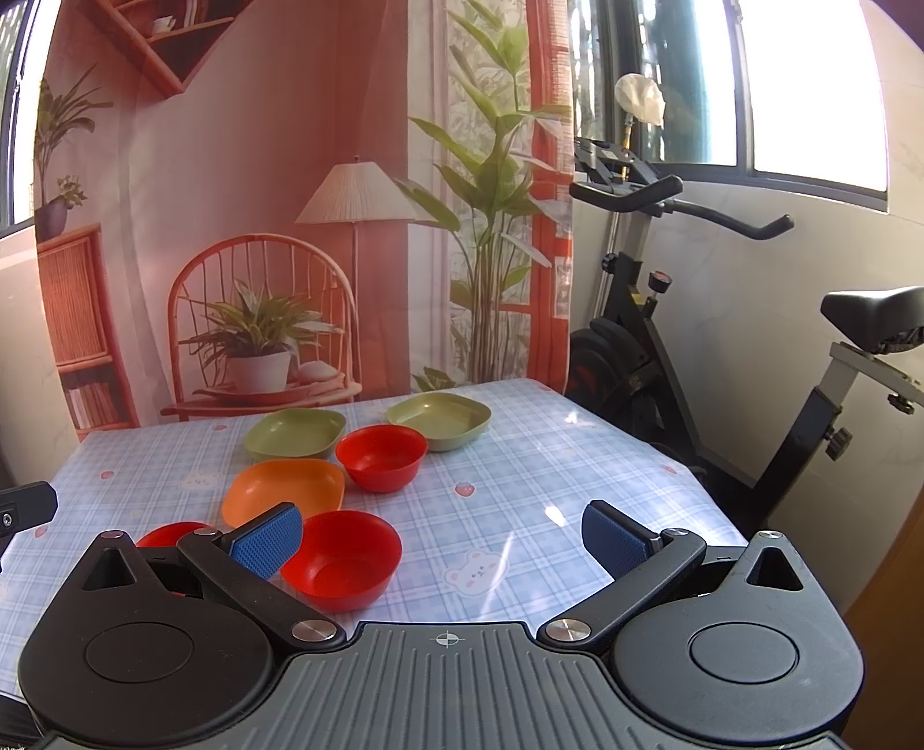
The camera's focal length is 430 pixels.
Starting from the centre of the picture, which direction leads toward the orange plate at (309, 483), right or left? left
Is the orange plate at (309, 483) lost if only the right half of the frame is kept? yes
